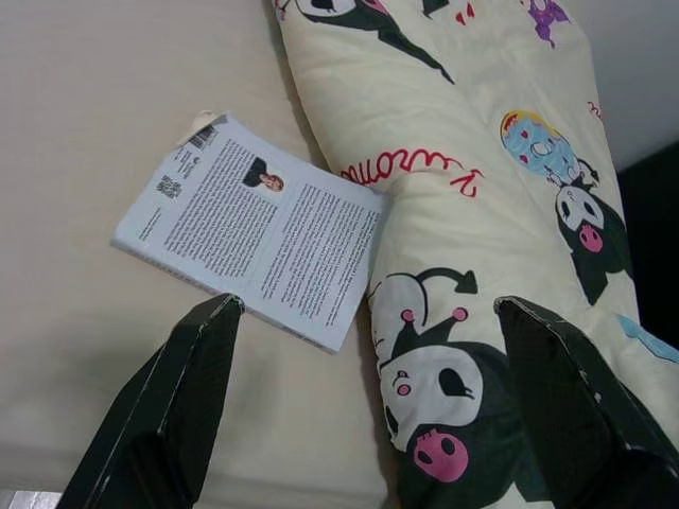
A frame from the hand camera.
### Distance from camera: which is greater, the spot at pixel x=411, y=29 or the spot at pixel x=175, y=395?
The spot at pixel x=411, y=29.

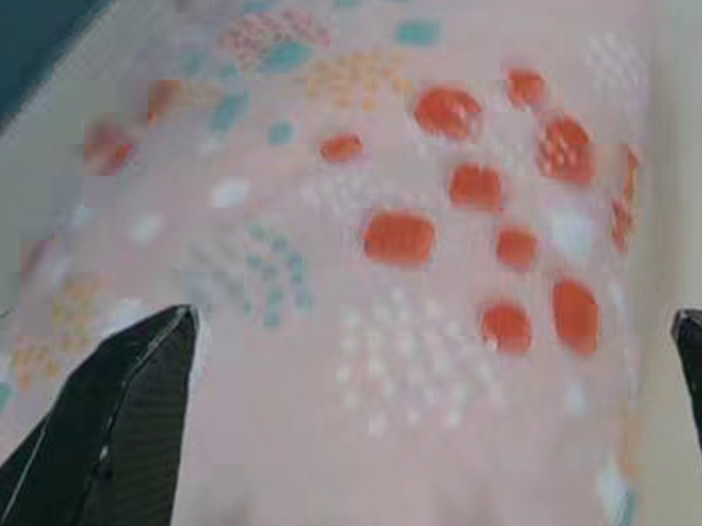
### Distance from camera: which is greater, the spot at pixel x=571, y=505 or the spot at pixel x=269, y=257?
The spot at pixel x=269, y=257.

